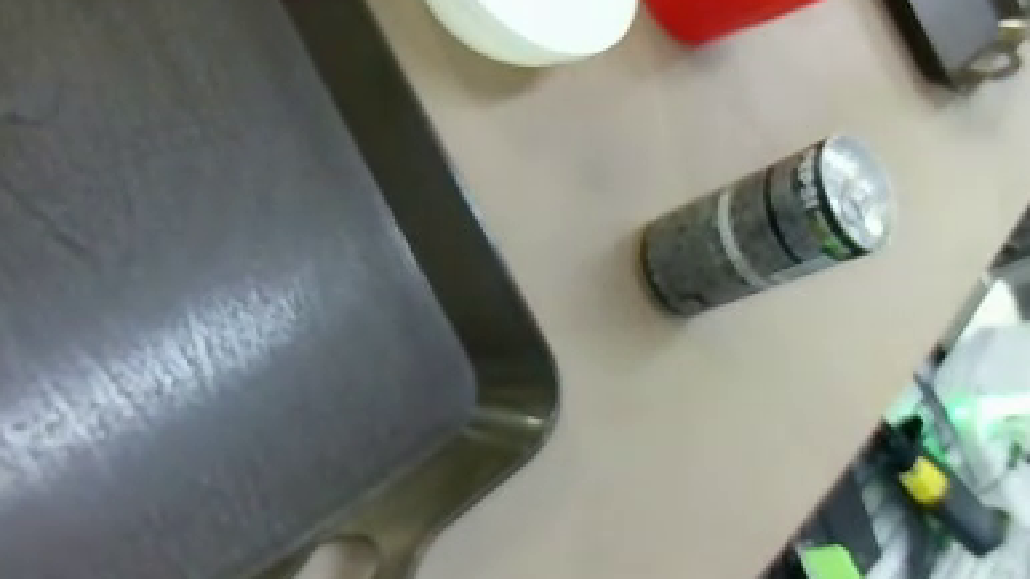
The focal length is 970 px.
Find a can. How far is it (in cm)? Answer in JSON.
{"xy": [809, 212], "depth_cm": 37.0}
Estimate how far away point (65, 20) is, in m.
0.31
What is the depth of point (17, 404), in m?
0.27
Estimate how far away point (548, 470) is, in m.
0.39
